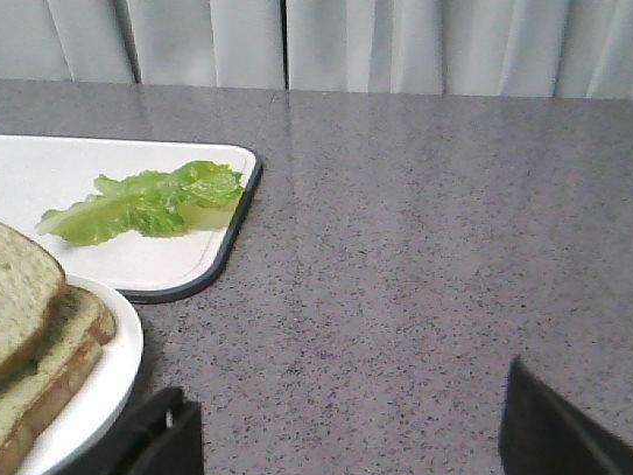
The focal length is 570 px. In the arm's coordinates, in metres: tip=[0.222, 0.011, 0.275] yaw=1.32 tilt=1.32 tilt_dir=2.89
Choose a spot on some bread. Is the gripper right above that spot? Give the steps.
Bread: at (5, 426)
Spot straight below the gripper: below the image
Error right in the image ≈ -0.171 m
Error up in the image ≈ 0.113 m
Image right, in the arm's axes = (cos(yaw), sin(yaw)) = (cos(1.32), sin(1.32)) = (0.248, 0.969)
Image up, in the arm's axes = (-sin(yaw), cos(yaw)) = (-0.969, 0.248)
Move = error right × image right + error up × image up = -0.171 × (0.248, 0.969) + 0.113 × (-0.969, 0.248) = (-0.152, -0.138) m
Target = tip + move = (0.222, 0.011) + (-0.152, -0.138) = (0.070, -0.127) m
Distance to move = √((-0.152)² + (-0.138)²) = 0.205 m
Lined up (within 0.02 m)? 0.205 ≥ 0.02, so no
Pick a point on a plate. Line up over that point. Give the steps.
Plate: at (90, 413)
Spot straight below the gripper: below the image
Error right in the image ≈ -0.142 m
Error up in the image ≈ 0.135 m
Image right, in the arm's axes = (cos(yaw), sin(yaw)) = (cos(1.32), sin(1.32)) = (0.248, 0.969)
Image up, in the arm's axes = (-sin(yaw), cos(yaw)) = (-0.969, 0.248)
Move = error right × image right + error up × image up = -0.142 × (0.248, 0.969) + 0.135 × (-0.969, 0.248) = (-0.166, -0.104) m
Target = tip + move = (0.222, 0.011) + (-0.166, -0.104) = (0.056, -0.093) m
Distance to move = √((-0.166)² + (-0.104)²) = 0.196 m
Lined up before the move (within 0.02 m)? 0.196 ≥ 0.02, so no
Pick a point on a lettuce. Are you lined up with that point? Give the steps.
Lettuce: at (152, 203)
Spot straight below the gripper: below the image
Error right in the image ≈ -0.159 m
Error up in the image ≈ 0.337 m
Image right, in the arm's axes = (cos(yaw), sin(yaw)) = (cos(1.32), sin(1.32)) = (0.248, 0.969)
Image up, in the arm's axes = (-sin(yaw), cos(yaw)) = (-0.969, 0.248)
Move = error right × image right + error up × image up = -0.159 × (0.248, 0.969) + 0.337 × (-0.969, 0.248) = (-0.366, -0.070) m
Target = tip + move = (0.222, 0.011) + (-0.366, -0.070) = (-0.144, -0.059) m
Distance to move = √((-0.366)² + (-0.070)²) = 0.373 m
Lined up (within 0.02 m)? 0.373 ≥ 0.02, so no
